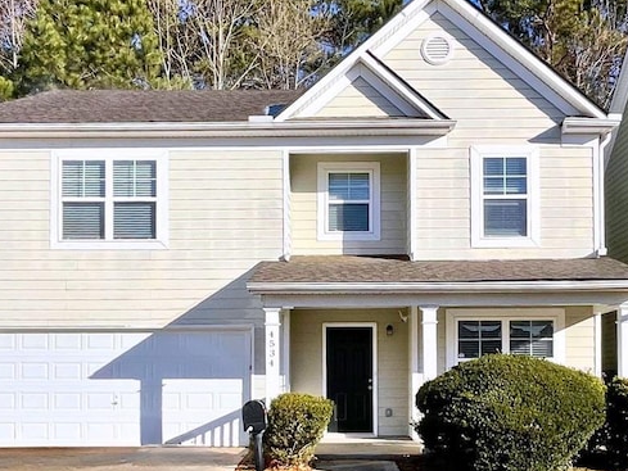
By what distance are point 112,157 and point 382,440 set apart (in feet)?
21.6

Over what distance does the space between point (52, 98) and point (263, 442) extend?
8.56m

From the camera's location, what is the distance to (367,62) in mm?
14529

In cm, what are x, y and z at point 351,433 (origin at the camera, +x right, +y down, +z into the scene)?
(64, 340, 1479)

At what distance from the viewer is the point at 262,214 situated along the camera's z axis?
1446cm

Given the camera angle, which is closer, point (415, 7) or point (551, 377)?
point (551, 377)

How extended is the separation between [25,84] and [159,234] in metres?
12.2

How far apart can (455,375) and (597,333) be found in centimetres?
500

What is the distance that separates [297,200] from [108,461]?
17.9 ft

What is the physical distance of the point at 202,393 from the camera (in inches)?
562

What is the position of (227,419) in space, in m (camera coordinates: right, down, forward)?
(-1.43, 3.05, 14.23)

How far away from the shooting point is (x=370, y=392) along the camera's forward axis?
1482cm

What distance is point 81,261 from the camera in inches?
565

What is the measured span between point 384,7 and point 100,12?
10.2 metres

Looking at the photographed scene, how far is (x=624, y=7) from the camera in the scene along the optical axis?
92.6 ft

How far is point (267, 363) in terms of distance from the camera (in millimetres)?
12977

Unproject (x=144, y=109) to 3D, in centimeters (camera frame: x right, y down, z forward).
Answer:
(-306, -227, 1534)

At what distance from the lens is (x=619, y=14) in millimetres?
28449

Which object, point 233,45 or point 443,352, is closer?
point 443,352

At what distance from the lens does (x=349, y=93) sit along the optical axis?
48.2 ft

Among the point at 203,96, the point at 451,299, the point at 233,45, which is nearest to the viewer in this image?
the point at 451,299

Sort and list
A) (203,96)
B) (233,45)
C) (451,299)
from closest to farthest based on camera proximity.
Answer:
1. (451,299)
2. (203,96)
3. (233,45)

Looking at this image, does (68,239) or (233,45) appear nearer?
(68,239)
